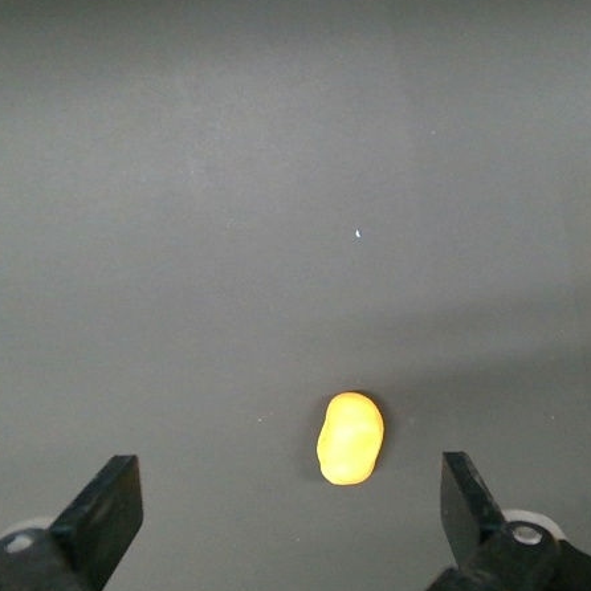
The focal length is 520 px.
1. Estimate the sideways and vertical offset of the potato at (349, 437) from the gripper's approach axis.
You'd move 1.3 inches right and 4.1 inches down.
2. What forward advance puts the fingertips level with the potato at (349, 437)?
It's 12.5 inches.
